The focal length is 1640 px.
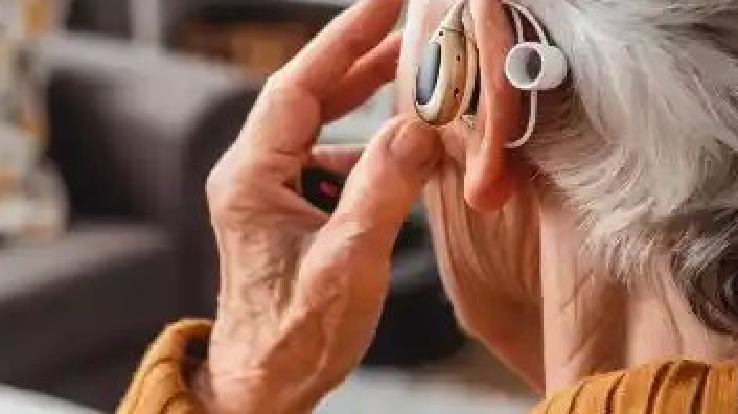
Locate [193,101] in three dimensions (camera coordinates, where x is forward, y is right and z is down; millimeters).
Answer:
(2544, -274, -165)

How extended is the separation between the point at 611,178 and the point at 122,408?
41 cm

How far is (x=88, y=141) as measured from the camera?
2.63m

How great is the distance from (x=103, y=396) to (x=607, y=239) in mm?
1788

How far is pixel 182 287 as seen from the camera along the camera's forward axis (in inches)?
101

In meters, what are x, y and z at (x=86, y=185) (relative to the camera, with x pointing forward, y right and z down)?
(2.65, -0.46, -0.04)

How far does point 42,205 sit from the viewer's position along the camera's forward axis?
8.17 feet

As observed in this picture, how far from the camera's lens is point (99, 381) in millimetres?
2438

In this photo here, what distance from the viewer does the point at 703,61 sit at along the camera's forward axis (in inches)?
26.7

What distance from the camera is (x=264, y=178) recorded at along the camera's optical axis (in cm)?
99

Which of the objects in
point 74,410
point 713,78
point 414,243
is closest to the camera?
point 713,78

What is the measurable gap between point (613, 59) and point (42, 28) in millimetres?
1963

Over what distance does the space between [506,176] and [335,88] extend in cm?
24

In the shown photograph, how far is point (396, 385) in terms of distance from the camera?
2.94 m

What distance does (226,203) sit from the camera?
1003 millimetres

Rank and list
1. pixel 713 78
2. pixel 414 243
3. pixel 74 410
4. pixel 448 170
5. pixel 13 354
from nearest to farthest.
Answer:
pixel 713 78 → pixel 448 170 → pixel 74 410 → pixel 13 354 → pixel 414 243

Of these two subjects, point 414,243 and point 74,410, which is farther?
point 414,243

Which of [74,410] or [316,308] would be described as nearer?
[316,308]

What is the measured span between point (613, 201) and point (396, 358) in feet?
7.51

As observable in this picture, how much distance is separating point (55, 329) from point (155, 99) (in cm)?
43

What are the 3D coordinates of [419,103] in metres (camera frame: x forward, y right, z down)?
(0.76, 0.02, -0.05)

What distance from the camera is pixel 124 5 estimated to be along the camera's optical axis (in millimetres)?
3847

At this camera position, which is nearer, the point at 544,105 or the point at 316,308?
the point at 544,105
